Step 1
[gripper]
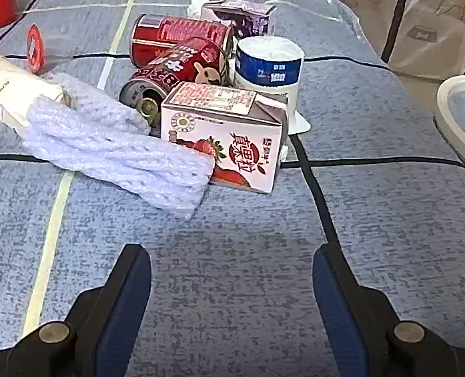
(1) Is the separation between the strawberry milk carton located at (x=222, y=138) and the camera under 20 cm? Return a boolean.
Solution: false
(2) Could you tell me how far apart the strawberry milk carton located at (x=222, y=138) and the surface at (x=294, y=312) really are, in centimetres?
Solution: 10.6 cm
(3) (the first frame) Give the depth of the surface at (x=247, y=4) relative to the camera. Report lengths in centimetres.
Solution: 37.5 cm
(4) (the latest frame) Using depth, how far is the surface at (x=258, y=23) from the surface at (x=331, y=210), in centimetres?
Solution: 21.7 cm
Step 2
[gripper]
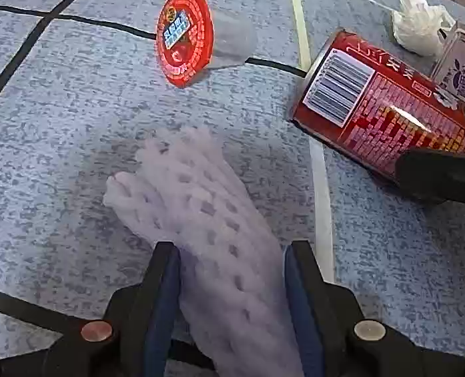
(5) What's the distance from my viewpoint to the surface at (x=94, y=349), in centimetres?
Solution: 7.3 cm
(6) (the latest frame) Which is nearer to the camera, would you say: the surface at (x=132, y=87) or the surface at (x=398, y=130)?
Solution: the surface at (x=398, y=130)
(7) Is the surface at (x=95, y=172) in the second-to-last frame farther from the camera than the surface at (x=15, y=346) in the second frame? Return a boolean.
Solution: true
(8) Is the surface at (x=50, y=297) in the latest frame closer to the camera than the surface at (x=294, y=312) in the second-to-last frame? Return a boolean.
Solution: true
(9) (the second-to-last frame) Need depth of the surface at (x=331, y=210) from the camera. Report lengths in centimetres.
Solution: 24.4 cm
